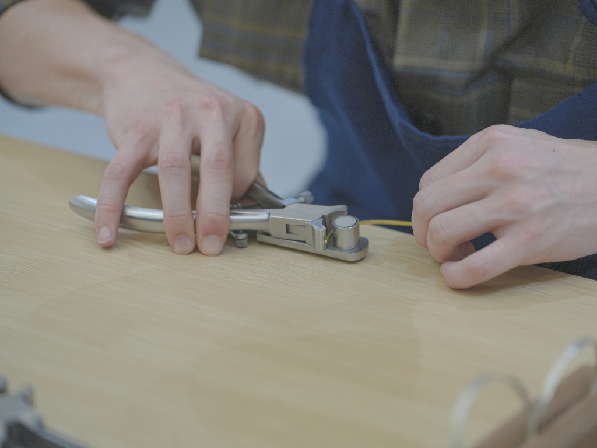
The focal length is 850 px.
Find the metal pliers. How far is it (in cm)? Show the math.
Position in the image: (265, 223)
Edge pixels: (69, 203), (368, 242)
Size in the image = √((368 - 69)² + (242 - 203)²) = 302 px
True size ≈ 18.0 cm
Distance from the camera = focal length × true size / size in the image = 850 × 18.0 / 302 = 50.7 cm
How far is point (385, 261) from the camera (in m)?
0.50
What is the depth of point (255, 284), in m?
0.47
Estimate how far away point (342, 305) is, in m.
0.45
